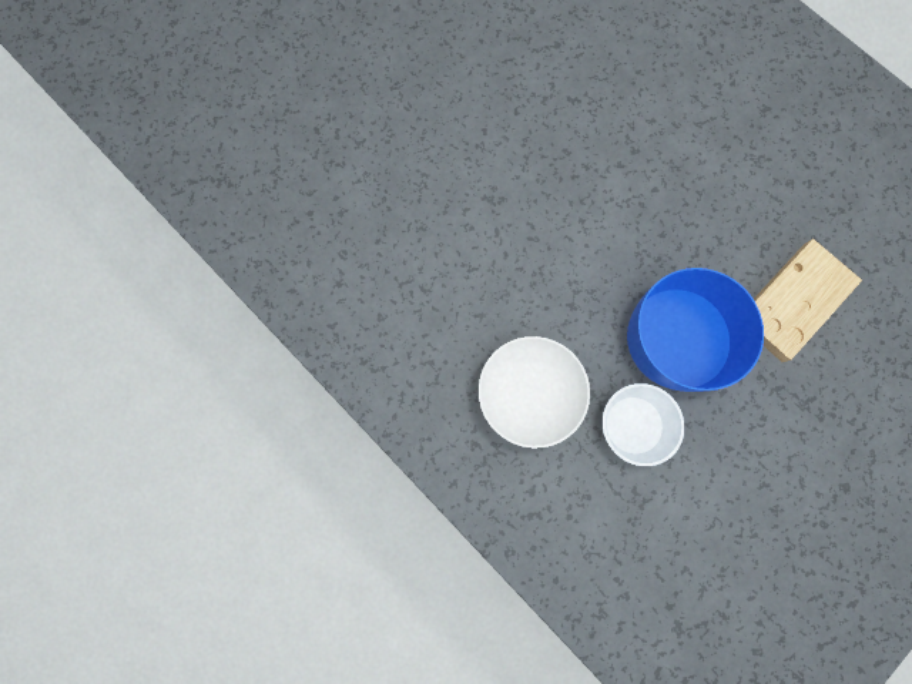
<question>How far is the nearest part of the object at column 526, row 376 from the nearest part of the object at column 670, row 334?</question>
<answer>About 3 inches</answer>
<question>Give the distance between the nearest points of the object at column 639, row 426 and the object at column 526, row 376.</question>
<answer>About 1 inch</answer>
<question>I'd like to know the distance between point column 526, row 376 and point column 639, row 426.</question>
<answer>About 7 inches</answer>
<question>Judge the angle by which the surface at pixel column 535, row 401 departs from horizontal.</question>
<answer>About 0 degrees</answer>
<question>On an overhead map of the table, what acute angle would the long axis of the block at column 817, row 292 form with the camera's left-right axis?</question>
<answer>About 45 degrees</answer>
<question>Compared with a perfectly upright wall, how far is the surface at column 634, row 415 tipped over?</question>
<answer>About 90 degrees</answer>
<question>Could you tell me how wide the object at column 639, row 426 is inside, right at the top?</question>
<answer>About 4 inches</answer>
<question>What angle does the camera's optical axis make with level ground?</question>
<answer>About 79 degrees</answer>
